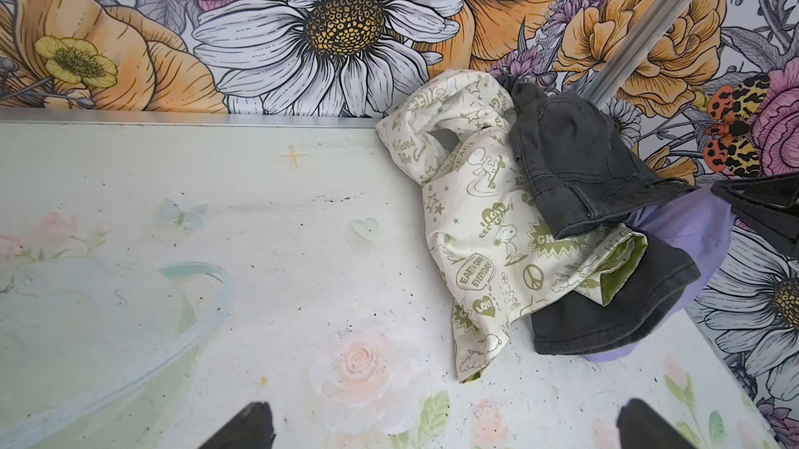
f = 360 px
**Should a helper move the lavender cloth near (x=683, y=224) left or right, as seen here, to put it in line with the gripper?**
Left.

**Would moving the gripper to the right take it toward the cream doodle-printed cloth near (x=480, y=219)?**
Yep.

